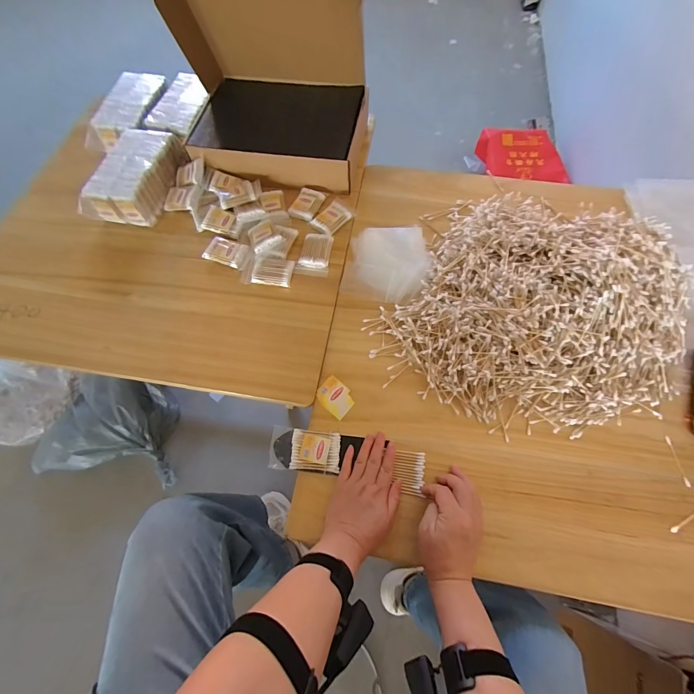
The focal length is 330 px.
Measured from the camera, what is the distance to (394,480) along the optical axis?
19.28 inches

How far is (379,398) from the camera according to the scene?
54.8cm

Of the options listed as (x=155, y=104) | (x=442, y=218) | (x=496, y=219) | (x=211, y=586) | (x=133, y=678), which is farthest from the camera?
(x=155, y=104)

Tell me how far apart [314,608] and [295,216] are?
64.7cm

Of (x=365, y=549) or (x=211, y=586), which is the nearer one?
(x=365, y=549)

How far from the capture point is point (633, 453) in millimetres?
504

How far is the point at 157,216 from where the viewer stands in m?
0.715

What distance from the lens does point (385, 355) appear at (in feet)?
1.886

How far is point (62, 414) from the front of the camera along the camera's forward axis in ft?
3.186

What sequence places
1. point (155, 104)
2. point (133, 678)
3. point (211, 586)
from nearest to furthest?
point (133, 678), point (211, 586), point (155, 104)

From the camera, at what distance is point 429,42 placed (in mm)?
1735

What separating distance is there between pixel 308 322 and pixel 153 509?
38.1cm

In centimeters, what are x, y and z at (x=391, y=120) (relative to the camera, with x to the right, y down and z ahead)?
(19.0, -97.9, 143.5)

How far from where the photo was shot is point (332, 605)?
0.333 metres

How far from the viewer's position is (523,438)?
516 mm

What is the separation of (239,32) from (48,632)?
5.667ft

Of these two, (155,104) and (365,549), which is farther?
(155,104)

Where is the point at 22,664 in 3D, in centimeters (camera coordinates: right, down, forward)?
(-97.6, 95.6, 100.1)

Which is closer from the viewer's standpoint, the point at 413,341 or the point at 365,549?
the point at 365,549

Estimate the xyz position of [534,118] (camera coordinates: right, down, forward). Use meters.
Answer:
(0.793, -0.968, 1.410)

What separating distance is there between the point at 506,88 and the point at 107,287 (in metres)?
1.792

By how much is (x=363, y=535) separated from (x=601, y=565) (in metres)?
0.327

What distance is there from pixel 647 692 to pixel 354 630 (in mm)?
580
